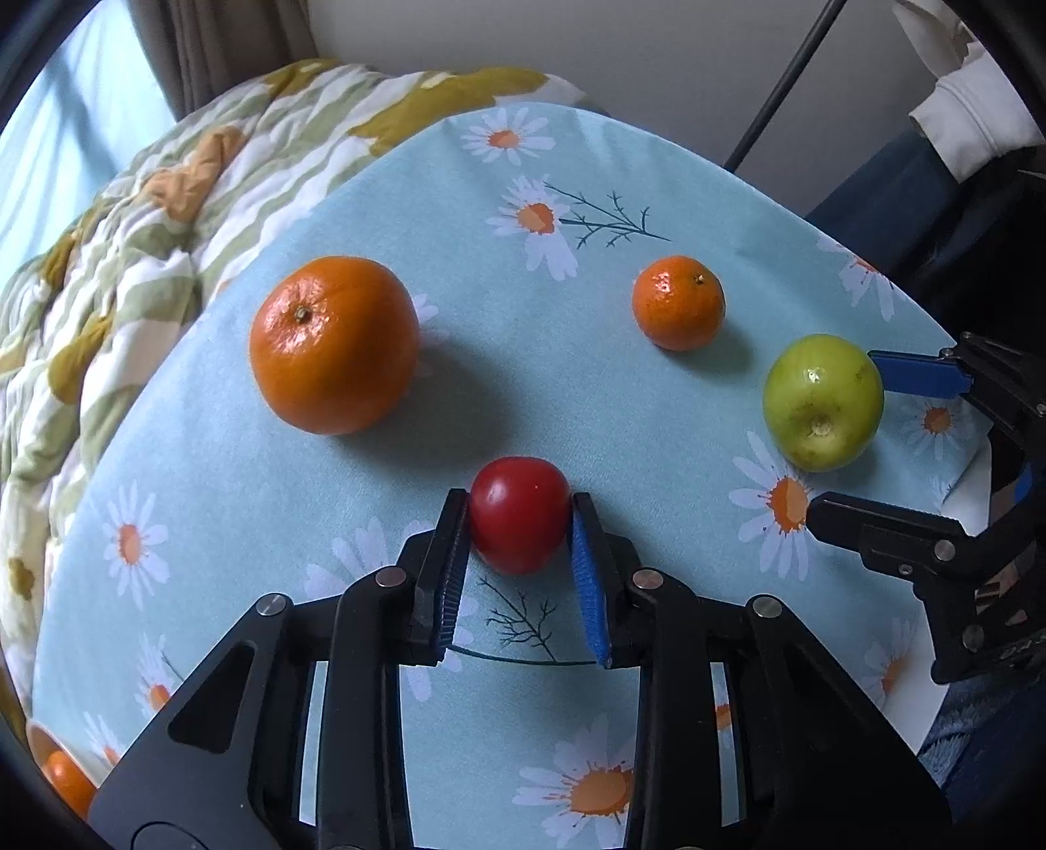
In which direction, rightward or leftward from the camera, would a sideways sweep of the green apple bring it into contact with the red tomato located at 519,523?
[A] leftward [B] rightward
[A]
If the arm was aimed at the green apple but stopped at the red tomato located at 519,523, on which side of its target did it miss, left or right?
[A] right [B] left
[B]
